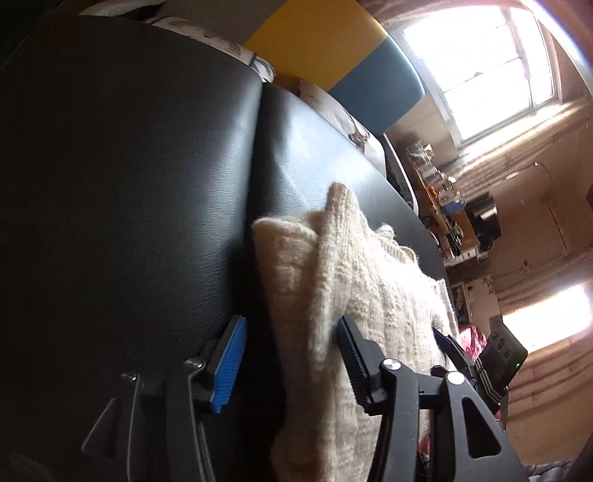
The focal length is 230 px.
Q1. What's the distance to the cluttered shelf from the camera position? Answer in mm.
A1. approx. 1400 mm

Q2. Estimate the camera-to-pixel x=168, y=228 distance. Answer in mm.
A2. approx. 116 mm

